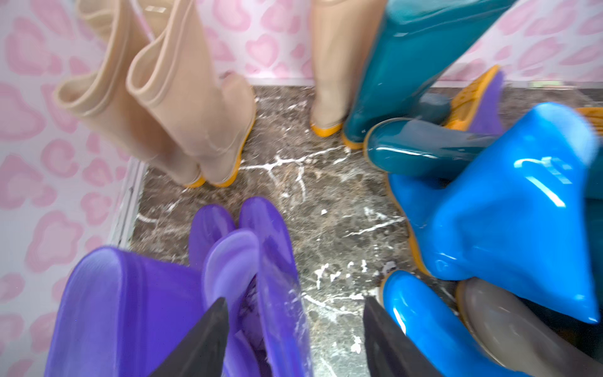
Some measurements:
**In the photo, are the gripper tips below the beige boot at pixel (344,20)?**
Yes.

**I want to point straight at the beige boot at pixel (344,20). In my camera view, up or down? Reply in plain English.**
Head up to aim at the beige boot at pixel (344,20).

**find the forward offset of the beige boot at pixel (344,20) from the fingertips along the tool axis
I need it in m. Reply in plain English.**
Around 0.240 m to go.

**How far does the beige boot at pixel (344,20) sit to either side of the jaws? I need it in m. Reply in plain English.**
0.058 m to the right, approximately.

